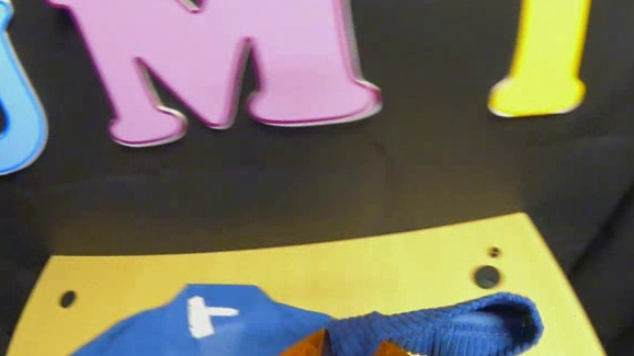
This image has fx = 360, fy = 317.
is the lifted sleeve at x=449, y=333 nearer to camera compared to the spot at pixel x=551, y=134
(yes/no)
yes
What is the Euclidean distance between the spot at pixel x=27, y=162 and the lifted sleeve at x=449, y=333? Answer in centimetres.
64.0 centimetres
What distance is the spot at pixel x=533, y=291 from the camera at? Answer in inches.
18.5 inches
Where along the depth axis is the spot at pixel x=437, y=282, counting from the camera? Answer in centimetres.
53.6 centimetres
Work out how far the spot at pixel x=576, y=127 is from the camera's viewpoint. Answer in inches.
18.0 inches
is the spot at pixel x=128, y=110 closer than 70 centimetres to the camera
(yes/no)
yes
